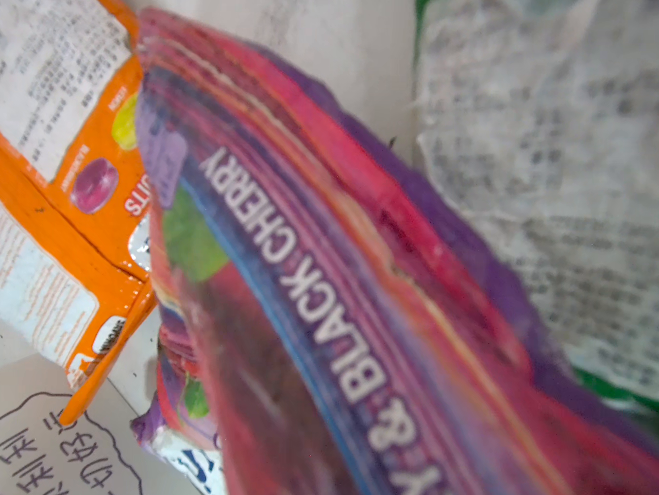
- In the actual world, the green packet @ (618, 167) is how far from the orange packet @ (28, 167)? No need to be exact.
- It's about 145 mm.
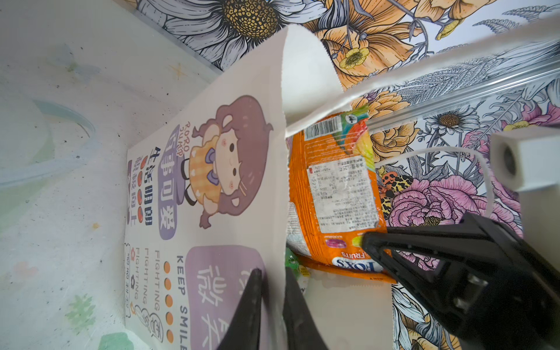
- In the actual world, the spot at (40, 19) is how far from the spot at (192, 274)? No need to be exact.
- It's about 332 mm.
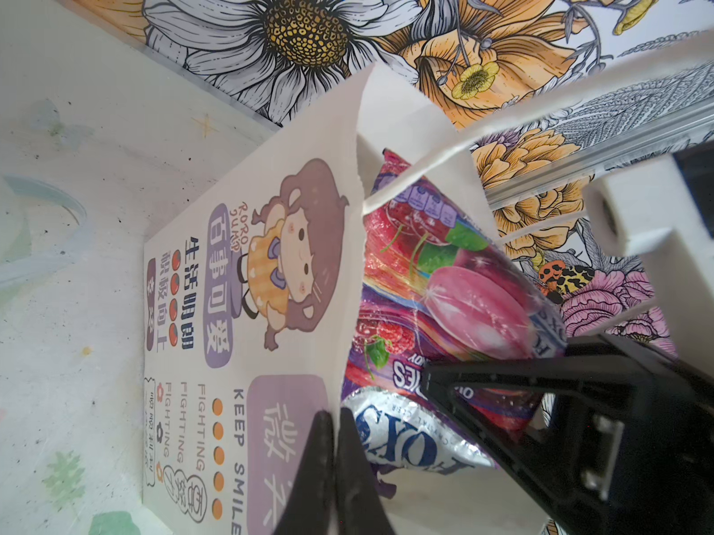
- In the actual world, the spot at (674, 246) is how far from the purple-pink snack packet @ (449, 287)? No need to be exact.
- It's about 78 mm.
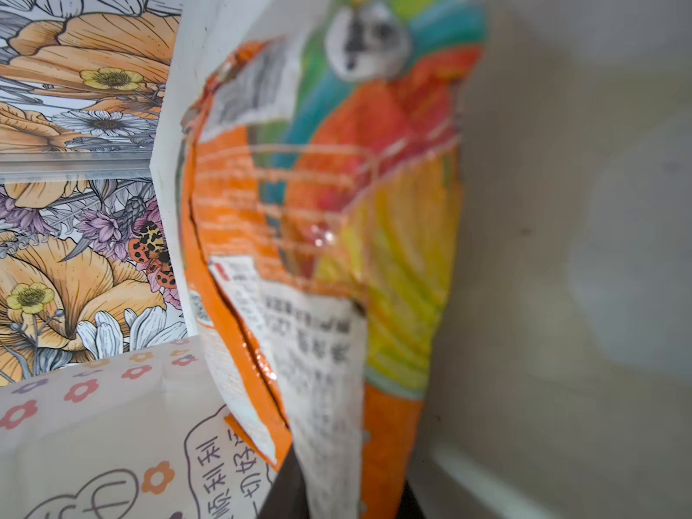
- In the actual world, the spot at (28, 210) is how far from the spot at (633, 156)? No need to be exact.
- It's about 826 mm.
